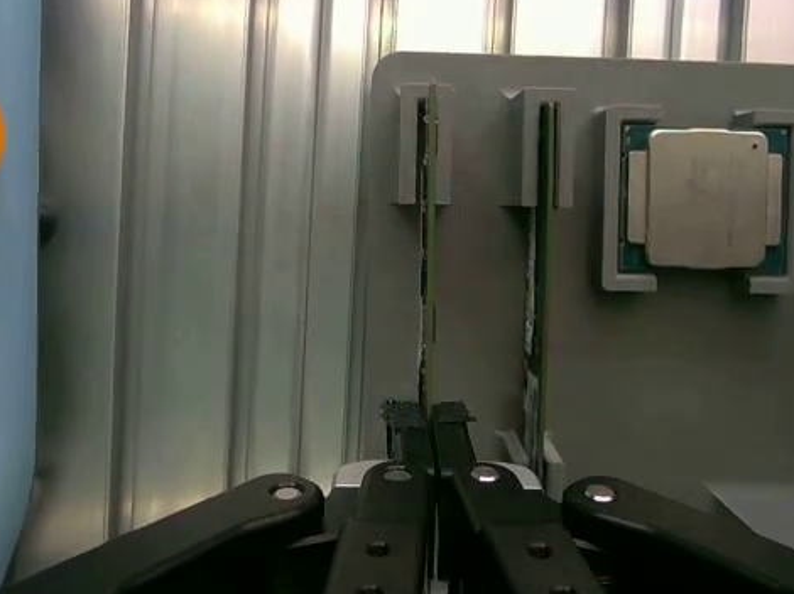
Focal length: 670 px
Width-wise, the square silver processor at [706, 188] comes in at 3.8 centimetres.
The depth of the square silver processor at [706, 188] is 20.5 centimetres.
